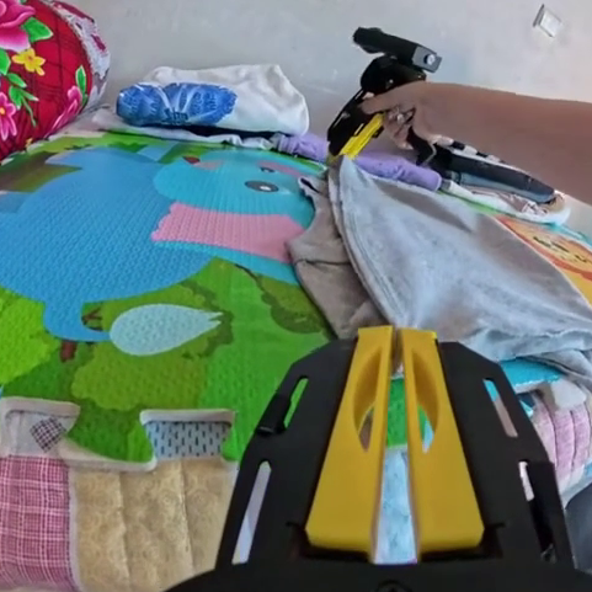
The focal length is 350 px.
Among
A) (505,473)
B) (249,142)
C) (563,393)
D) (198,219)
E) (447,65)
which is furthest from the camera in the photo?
(447,65)

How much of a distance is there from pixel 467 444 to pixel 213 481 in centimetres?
15.7

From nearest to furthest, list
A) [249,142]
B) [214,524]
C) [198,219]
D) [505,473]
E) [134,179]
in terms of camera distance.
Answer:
1. [505,473]
2. [214,524]
3. [198,219]
4. [134,179]
5. [249,142]

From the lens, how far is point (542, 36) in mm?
926

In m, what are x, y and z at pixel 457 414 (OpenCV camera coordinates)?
(0.039, 0.030, 0.076)

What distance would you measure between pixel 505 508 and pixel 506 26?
1543 mm

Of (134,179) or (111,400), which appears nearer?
(111,400)

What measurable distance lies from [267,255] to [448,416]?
293 mm

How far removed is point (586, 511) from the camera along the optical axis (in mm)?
368

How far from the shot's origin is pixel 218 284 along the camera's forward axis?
0.296 meters

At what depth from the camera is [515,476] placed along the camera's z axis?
0.057 m

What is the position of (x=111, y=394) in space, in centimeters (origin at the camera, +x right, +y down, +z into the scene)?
(-11.1, 5.3, 19.1)

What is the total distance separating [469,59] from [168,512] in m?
1.464

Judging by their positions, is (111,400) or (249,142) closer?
(111,400)

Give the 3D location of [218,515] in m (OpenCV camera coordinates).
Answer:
(-0.050, 0.117, 0.171)

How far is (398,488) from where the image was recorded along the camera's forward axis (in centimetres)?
19.7

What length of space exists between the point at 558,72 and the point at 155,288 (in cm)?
167.8

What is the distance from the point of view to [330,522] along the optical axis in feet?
0.198

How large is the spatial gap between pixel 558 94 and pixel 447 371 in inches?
66.54

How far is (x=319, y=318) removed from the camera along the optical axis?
284 mm

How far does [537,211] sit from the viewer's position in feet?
2.989

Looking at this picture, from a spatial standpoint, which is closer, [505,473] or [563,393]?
[505,473]

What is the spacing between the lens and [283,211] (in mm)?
472
